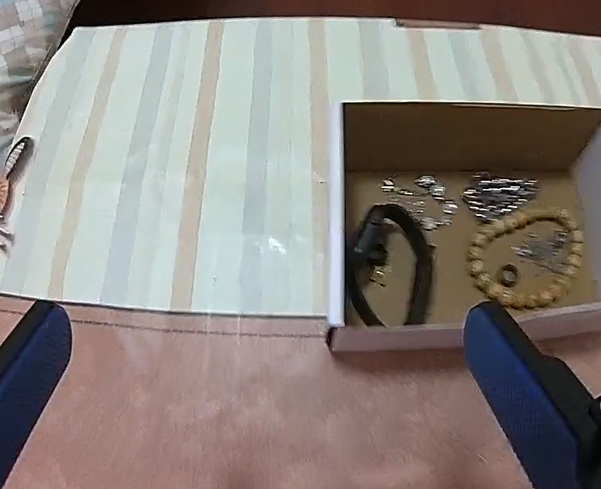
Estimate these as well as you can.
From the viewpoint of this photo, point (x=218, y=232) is 304 mm away.
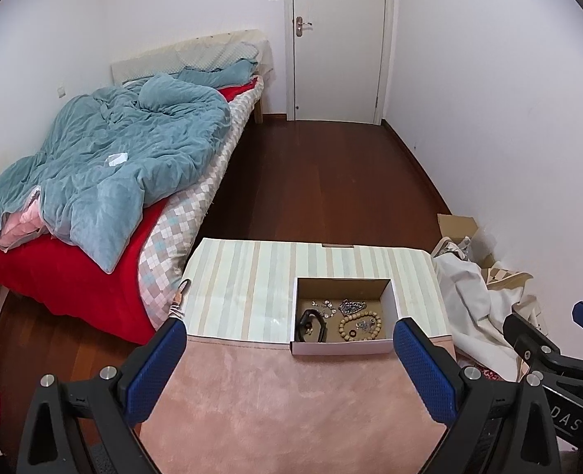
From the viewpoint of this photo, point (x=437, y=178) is 1372 mm away.
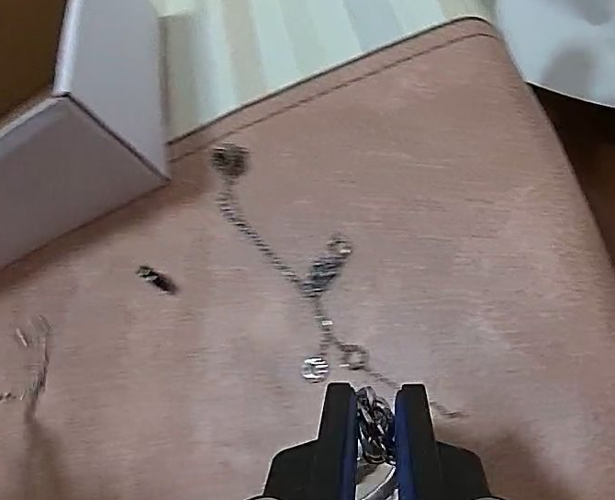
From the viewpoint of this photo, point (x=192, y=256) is 225 mm away.
